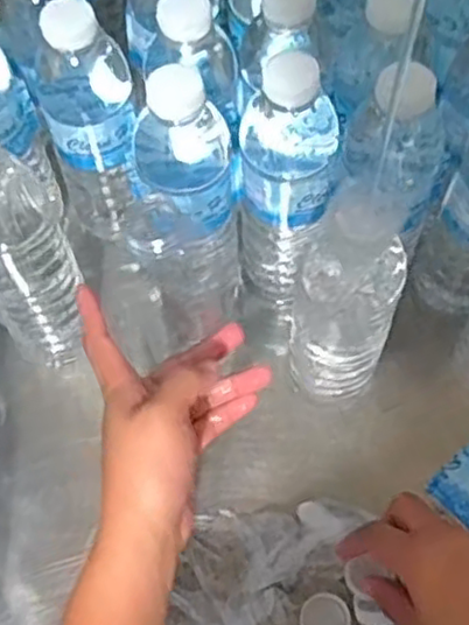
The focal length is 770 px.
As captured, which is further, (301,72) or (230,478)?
(230,478)

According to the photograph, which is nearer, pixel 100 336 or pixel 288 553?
pixel 100 336

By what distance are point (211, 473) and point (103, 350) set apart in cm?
14.8

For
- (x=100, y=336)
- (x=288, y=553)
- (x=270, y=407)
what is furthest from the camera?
(x=270, y=407)

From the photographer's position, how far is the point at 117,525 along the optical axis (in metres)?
0.370

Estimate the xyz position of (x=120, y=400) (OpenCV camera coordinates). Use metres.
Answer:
(-0.060, 0.047, 0.404)

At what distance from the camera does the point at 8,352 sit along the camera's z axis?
22.65 inches

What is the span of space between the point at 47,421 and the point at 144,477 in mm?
209

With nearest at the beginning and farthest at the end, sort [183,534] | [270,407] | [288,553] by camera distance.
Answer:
[183,534] < [288,553] < [270,407]

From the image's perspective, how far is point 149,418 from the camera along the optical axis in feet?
1.249

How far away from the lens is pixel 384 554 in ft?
1.429

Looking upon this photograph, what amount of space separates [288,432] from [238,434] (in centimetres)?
3.6

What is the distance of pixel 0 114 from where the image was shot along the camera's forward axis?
509 mm

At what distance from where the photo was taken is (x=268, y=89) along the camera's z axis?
1.412 feet

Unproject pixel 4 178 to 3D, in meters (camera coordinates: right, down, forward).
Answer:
(-0.152, -0.087, 0.516)

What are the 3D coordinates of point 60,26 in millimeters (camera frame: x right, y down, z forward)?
(-99, -162, 451)

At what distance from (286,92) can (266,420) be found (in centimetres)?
23.0

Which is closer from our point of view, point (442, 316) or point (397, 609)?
point (397, 609)

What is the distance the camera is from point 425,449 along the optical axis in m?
0.550

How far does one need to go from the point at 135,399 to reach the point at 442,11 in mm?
321

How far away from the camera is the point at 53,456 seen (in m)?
0.557

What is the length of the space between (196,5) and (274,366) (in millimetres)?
250

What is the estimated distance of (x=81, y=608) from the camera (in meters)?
0.355
